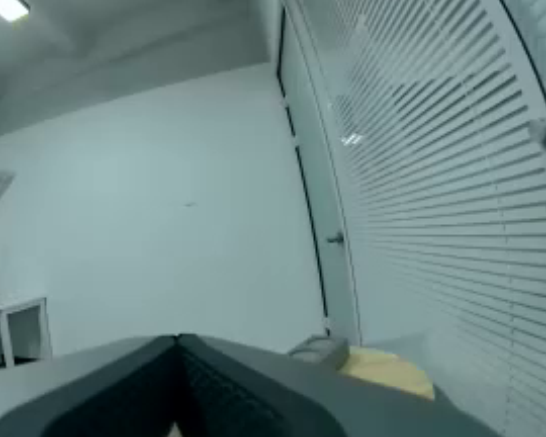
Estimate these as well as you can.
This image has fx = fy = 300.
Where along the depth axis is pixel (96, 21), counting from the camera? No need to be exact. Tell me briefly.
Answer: Its depth is about 220 centimetres.
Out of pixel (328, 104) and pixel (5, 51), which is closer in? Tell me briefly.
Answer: Pixel (328, 104) is nearer the lens.
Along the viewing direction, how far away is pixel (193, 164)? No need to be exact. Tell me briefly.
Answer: That's 234 centimetres.
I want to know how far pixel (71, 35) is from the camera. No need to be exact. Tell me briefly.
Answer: 210 centimetres, roughly.
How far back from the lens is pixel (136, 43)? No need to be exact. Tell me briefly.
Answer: Looks like 233 centimetres.
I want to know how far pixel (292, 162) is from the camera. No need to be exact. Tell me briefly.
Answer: Its depth is about 235 centimetres.
